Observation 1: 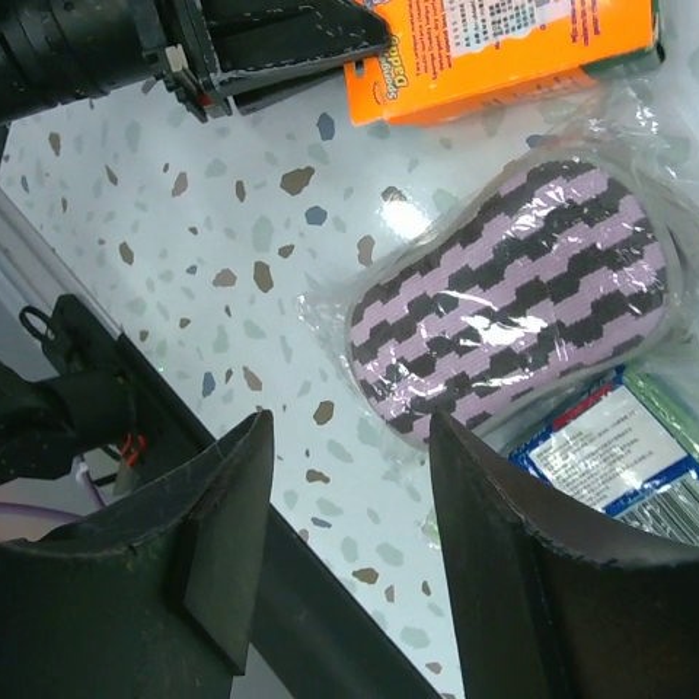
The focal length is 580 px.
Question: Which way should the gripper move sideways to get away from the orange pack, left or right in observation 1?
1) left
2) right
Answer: 1)

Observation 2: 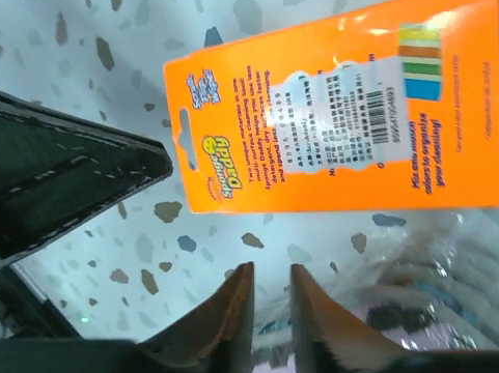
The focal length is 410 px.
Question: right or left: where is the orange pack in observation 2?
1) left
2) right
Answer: 2)

